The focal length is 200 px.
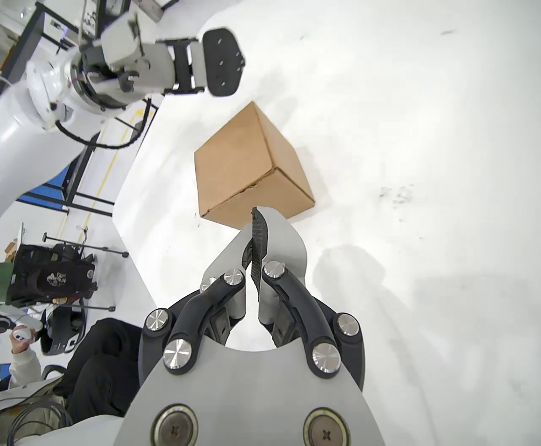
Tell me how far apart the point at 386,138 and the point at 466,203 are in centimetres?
8.1

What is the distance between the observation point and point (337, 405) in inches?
1.82

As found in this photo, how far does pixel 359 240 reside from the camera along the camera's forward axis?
0.546 feet

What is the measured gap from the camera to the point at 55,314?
162.8cm

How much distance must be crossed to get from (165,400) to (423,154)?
0.686 ft

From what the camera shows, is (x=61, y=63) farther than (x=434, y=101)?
Yes

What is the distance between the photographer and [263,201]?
0.17 m

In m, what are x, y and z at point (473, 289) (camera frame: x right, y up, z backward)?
(0.136, -0.050, -0.116)

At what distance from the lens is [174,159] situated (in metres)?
0.40

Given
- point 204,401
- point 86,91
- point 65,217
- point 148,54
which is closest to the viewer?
point 204,401

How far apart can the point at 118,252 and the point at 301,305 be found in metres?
2.04

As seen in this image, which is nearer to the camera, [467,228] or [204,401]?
[204,401]

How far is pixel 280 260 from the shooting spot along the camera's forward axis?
90 mm

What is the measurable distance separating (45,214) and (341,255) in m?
4.70

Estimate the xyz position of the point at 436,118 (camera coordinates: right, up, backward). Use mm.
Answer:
(143, 77, -153)

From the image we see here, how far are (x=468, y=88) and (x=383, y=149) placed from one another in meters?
0.08

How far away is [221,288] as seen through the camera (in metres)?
0.08

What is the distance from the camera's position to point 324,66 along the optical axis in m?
0.24

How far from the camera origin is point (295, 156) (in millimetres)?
214

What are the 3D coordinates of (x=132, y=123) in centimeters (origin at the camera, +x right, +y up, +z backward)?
(-157.1, 107.5, -236.7)

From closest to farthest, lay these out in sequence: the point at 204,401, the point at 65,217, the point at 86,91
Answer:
the point at 204,401, the point at 86,91, the point at 65,217

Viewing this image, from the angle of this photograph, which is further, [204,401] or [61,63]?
[61,63]

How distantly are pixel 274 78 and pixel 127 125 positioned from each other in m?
2.90
